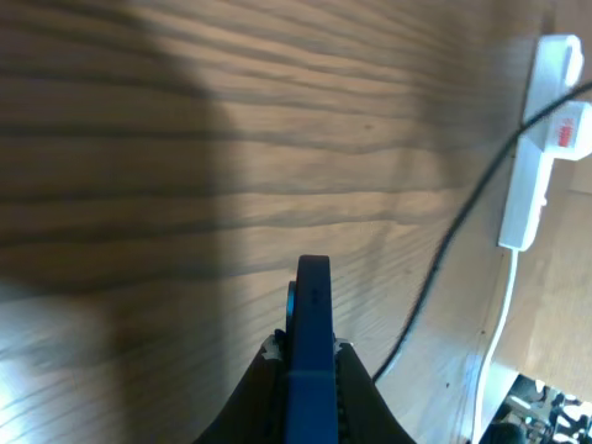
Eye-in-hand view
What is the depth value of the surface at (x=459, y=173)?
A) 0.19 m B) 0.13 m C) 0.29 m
C) 0.29 m
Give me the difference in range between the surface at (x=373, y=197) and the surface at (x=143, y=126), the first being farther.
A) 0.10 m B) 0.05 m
A) 0.10 m
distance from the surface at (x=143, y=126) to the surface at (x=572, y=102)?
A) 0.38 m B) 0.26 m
A) 0.38 m
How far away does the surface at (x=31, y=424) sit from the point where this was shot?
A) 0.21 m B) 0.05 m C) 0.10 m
C) 0.10 m
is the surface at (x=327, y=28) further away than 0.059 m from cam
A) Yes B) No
A) Yes
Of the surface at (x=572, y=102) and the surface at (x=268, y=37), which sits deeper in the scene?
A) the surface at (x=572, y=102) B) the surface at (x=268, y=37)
A) the surface at (x=572, y=102)
